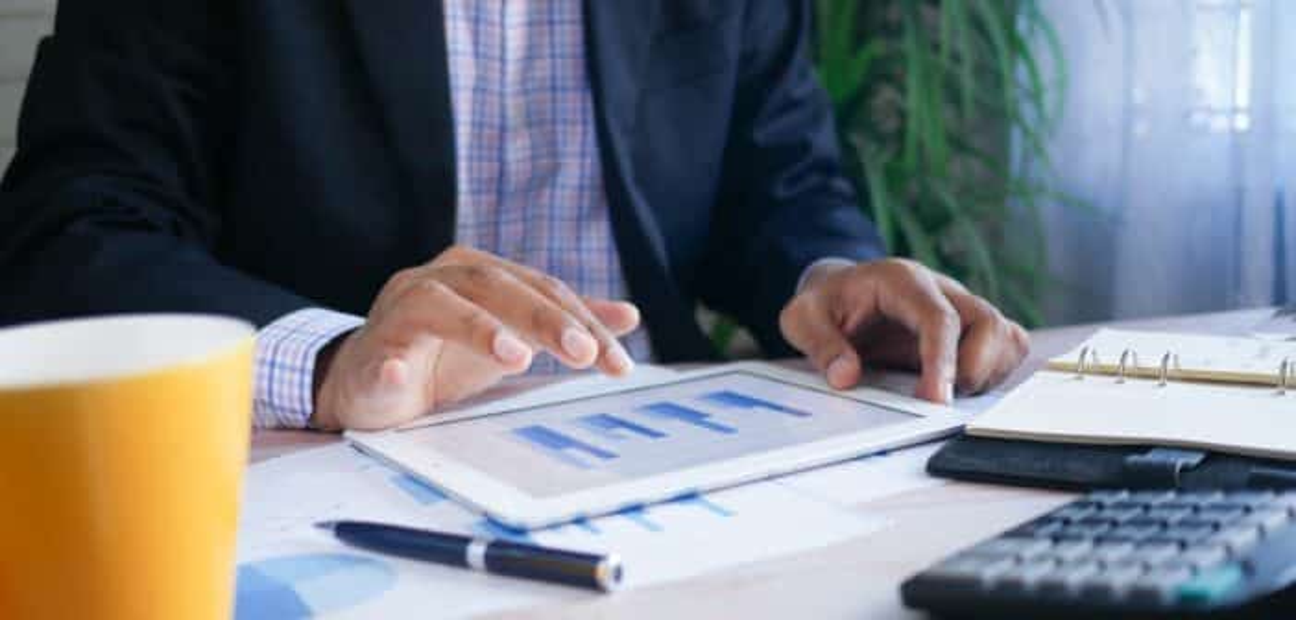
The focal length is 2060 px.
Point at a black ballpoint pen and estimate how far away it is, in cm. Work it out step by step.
Location: (482, 554)
Edge pixels: (316, 524), (619, 576)
Size in the image = √((619 − 316)² + (576 − 524)²) = 307 px
Physical size ≈ 12.2 cm
Depth = focal length × physical size / size in the image = 2060 × 12.2 / 307 = 81.9 cm
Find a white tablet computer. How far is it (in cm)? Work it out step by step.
Location: (654, 441)
Edge pixels: (360, 447), (948, 408)
Size in the image = √((948 − 360)² + (447 − 408)²) = 589 px
Physical size ≈ 28.2 cm
Depth = focal length × physical size / size in the image = 2060 × 28.2 / 589 = 98.6 cm
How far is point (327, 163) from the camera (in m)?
1.405
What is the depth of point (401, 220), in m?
1.414
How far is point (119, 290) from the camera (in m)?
1.170
